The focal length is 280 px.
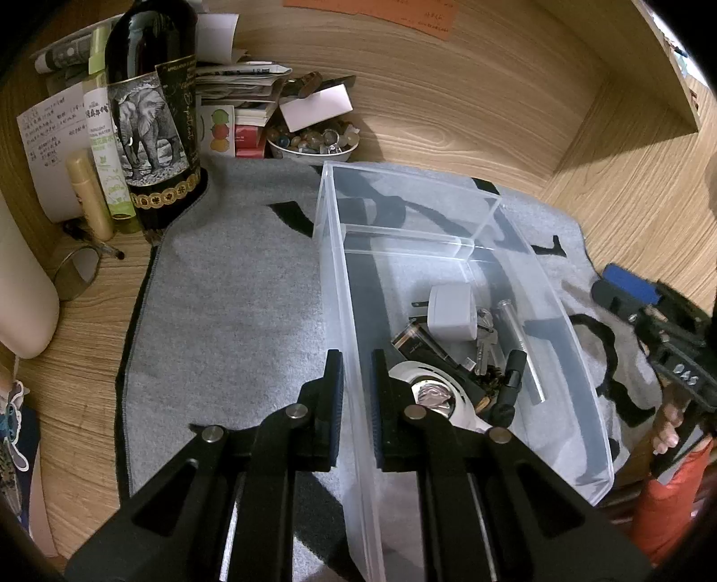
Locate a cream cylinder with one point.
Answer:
(22, 291)

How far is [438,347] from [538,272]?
98 millimetres

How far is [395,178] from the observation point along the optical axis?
19.4 cm

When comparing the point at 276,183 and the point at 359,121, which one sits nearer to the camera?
the point at 276,183

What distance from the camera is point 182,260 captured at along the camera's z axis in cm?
18.6

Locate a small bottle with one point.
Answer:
(105, 151)

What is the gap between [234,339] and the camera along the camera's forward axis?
169mm

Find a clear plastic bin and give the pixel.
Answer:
(453, 215)

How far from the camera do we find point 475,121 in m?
0.338

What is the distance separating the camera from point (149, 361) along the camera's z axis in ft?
0.464

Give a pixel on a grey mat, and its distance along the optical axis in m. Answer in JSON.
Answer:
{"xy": [233, 305], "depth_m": 0.183}

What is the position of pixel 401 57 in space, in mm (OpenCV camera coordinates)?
(54, -295, 255)

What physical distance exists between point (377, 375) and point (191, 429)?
0.123 meters

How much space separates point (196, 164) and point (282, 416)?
207 mm

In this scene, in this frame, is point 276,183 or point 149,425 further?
point 276,183

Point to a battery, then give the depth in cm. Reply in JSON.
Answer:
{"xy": [416, 344], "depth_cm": 17.8}

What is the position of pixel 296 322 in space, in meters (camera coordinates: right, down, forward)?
(-0.043, 0.023, 0.187)

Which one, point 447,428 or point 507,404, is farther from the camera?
point 507,404

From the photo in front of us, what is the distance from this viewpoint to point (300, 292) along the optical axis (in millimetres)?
201

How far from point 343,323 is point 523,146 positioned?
477mm

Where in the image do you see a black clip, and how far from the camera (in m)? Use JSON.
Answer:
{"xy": [511, 384], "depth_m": 0.166}

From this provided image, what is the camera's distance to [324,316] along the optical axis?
0.192m

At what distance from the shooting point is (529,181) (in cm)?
43.5
